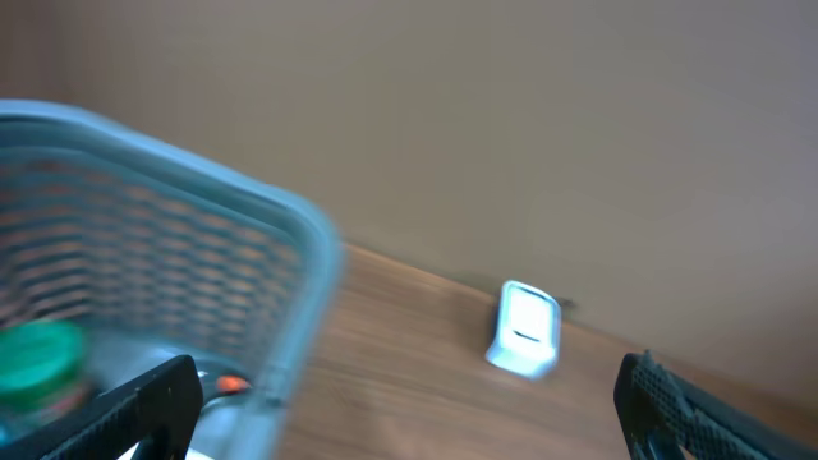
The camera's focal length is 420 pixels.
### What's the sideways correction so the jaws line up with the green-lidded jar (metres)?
left by 0.300 m

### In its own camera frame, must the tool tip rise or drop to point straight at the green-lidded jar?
down

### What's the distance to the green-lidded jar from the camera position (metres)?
0.338 m

